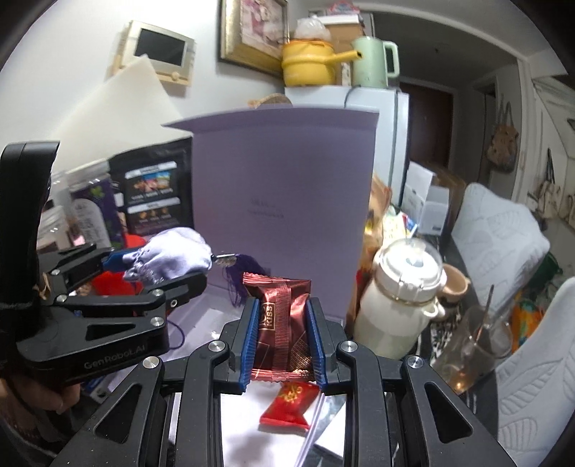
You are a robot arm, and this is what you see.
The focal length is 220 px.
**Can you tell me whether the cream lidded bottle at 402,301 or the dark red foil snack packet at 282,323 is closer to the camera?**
dark red foil snack packet

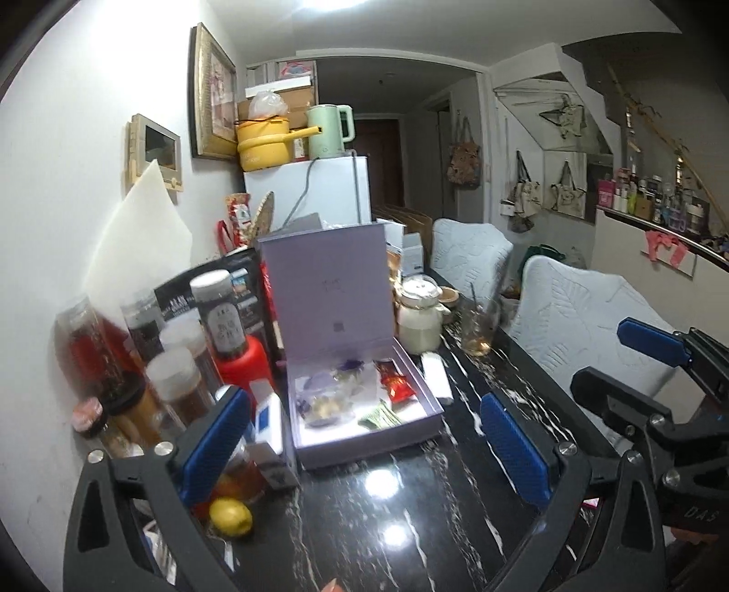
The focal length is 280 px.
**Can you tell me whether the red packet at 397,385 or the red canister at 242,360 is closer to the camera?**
red canister

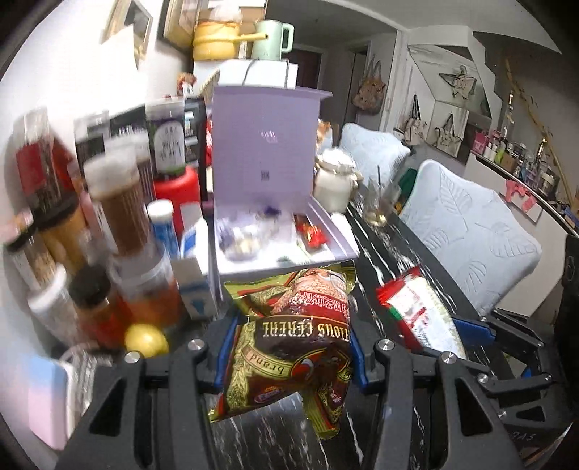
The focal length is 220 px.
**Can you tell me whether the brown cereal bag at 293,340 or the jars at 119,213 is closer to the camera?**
brown cereal bag

